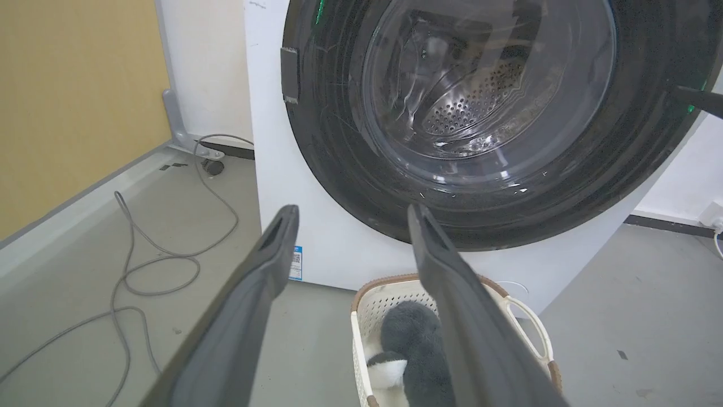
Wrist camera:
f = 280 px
line length the washing machine door at (486, 112) to the white washing machine at (271, 169) ... 34.5 cm
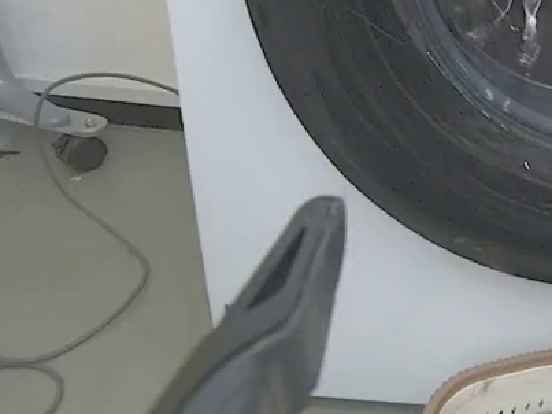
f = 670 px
line length the surface at (123, 400) to the white perforated basket at (497, 370) ... 39.4 cm
